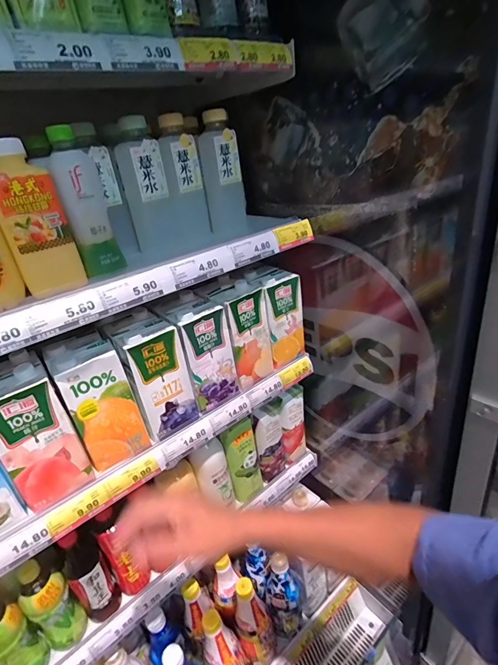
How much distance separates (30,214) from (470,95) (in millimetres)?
549

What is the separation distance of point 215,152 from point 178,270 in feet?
0.738

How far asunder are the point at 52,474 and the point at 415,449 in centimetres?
64.6

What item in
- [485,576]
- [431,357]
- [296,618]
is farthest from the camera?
[296,618]

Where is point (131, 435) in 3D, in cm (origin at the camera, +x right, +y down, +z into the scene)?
(-19.5, 17.0, 58.2)

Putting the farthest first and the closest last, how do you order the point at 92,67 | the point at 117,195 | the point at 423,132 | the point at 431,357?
the point at 431,357 → the point at 117,195 → the point at 423,132 → the point at 92,67

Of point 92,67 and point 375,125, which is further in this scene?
point 375,125

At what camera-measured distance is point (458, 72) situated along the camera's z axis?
0.446m

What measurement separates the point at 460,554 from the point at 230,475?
54.1 cm

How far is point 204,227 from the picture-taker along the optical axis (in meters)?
0.652

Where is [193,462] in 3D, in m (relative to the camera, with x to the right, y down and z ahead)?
(-0.115, 0.269, 0.733)

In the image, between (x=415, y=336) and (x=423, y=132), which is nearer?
(x=423, y=132)

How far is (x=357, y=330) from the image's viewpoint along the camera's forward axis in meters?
0.715

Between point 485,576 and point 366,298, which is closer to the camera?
point 485,576

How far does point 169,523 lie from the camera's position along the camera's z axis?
1.288 ft

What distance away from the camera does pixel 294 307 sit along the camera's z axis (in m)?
0.736

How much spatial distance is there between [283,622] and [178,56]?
115.5 centimetres

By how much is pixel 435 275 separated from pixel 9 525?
3.571 feet

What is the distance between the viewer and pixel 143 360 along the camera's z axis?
1.840 ft

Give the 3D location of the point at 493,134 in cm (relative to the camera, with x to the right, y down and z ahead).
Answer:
(29.8, -24.1, 43.1)

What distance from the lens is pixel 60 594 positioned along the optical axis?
589 millimetres

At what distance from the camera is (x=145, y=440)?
60.0 centimetres

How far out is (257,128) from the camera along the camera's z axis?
72.1 cm
